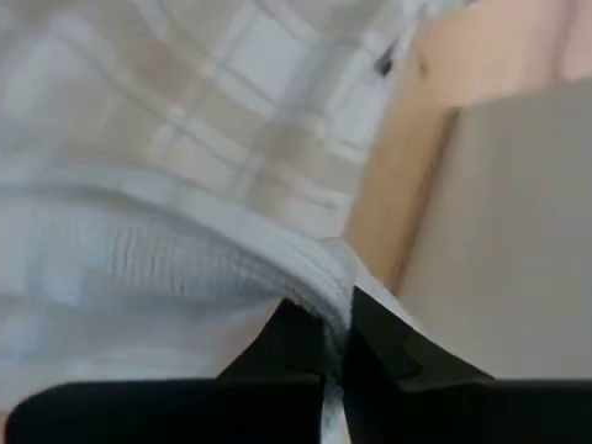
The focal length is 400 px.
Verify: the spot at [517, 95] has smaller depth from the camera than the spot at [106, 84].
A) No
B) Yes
A
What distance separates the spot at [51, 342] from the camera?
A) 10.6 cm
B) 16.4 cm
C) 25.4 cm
B
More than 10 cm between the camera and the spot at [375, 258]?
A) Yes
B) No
A
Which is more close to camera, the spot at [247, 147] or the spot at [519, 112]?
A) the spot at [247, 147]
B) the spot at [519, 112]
A
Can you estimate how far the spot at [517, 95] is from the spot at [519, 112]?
1.4 cm
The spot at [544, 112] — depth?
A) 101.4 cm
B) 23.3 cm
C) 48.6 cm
B
